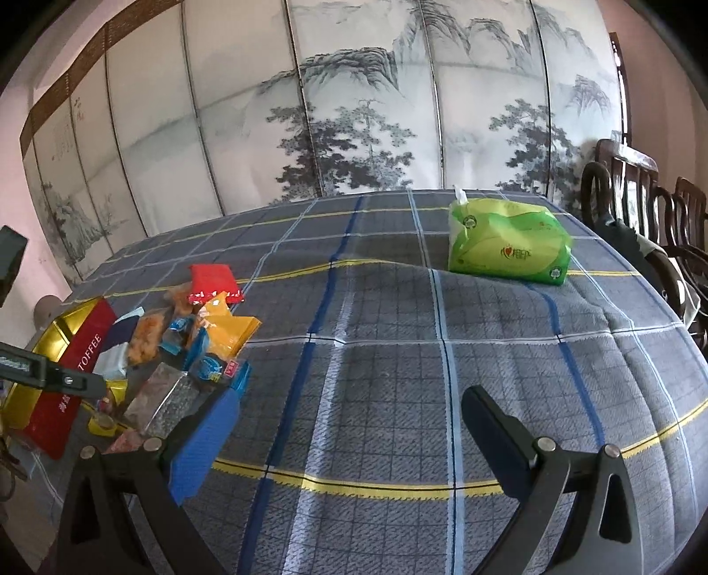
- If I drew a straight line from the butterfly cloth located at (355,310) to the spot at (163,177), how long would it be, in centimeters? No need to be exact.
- I don't see any butterfly cloth in this image.
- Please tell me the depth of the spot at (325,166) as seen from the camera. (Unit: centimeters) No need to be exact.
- 93 centimetres.
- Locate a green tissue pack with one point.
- (509,241)
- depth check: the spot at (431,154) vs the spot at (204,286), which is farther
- The spot at (431,154).
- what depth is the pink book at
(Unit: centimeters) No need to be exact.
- There isn't a pink book in this view.
